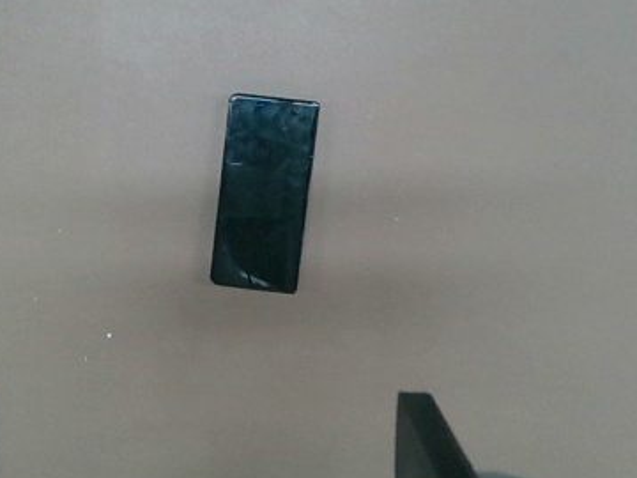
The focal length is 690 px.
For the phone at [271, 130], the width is seventy-one millimetres.
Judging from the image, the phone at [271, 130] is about one hundred fifty-eight millimetres long.
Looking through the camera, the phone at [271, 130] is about five hundred forty-eight millimetres away.
